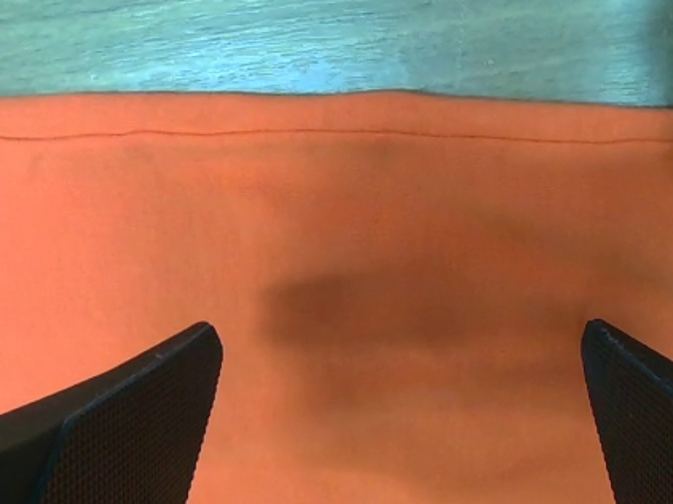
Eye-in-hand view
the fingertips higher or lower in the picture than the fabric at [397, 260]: lower
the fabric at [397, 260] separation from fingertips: 20 millimetres
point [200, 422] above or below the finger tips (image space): below
